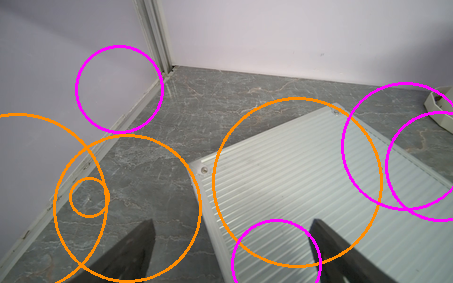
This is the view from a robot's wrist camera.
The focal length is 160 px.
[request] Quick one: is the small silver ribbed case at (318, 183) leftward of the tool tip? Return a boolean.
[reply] False
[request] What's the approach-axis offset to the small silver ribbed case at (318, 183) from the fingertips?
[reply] 1.8 inches
